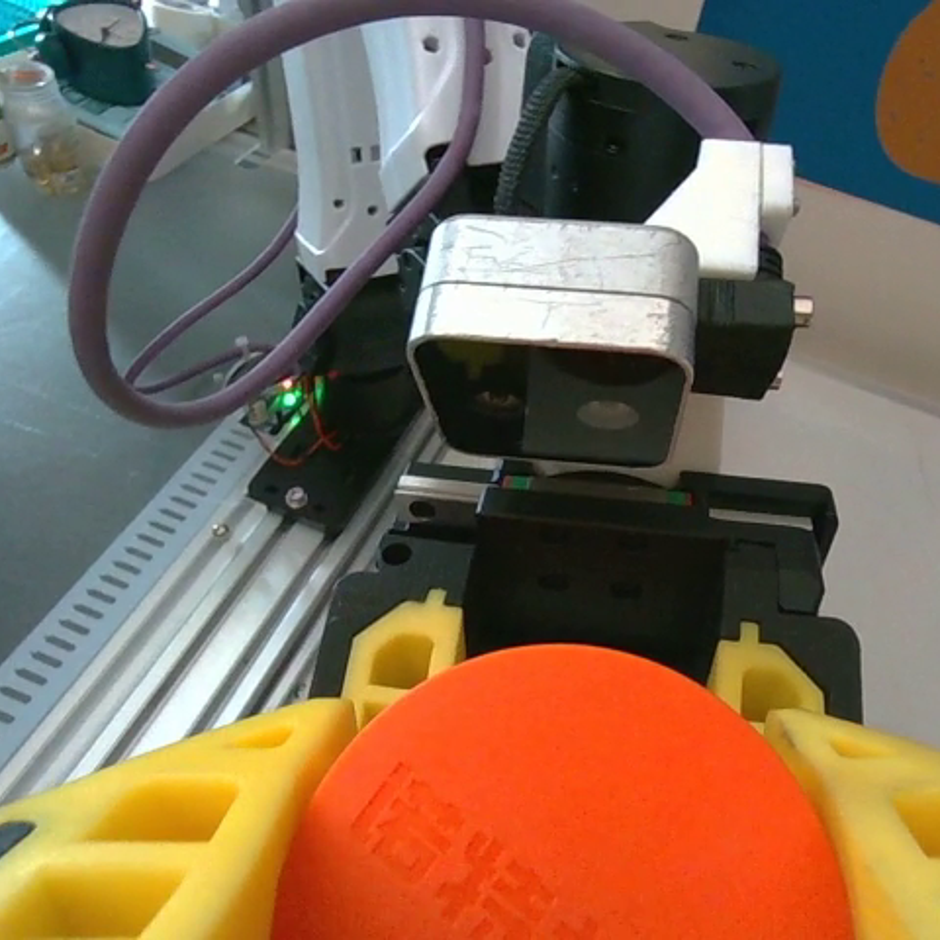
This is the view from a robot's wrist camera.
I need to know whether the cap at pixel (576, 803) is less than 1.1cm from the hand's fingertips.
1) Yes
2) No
2)
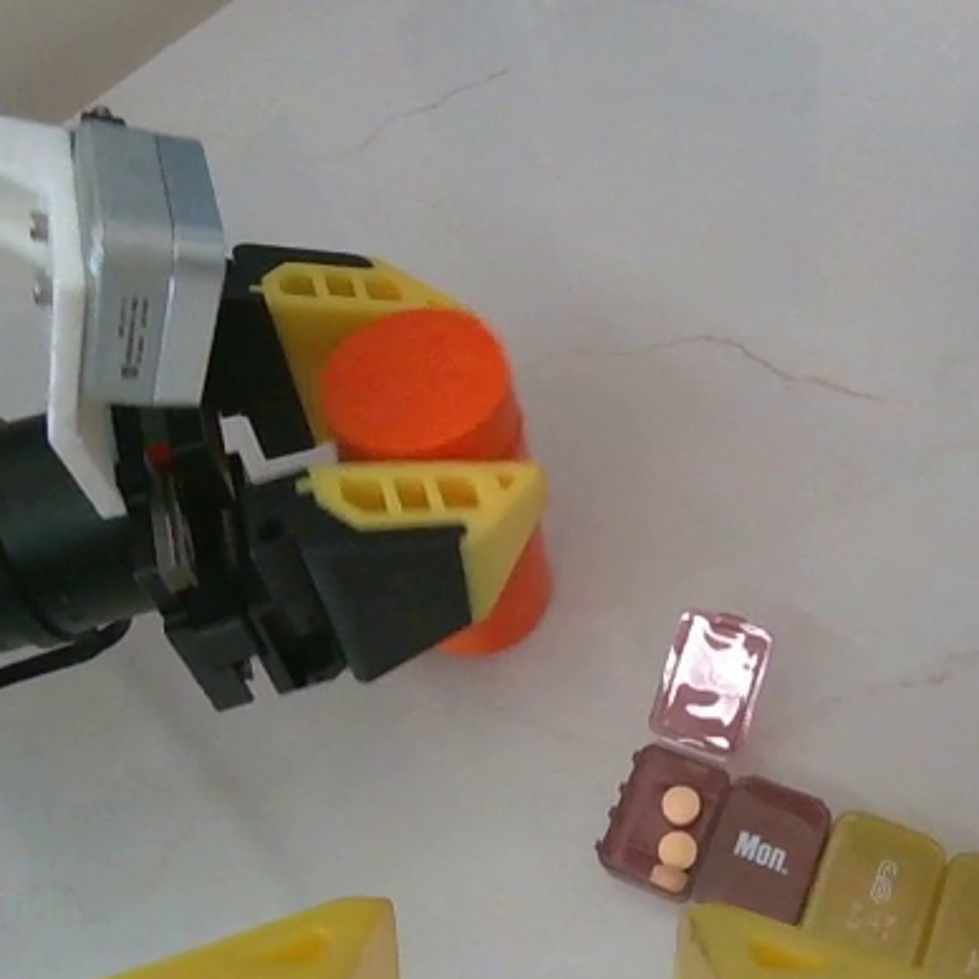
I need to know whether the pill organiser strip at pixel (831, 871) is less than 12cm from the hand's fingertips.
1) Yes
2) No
2)
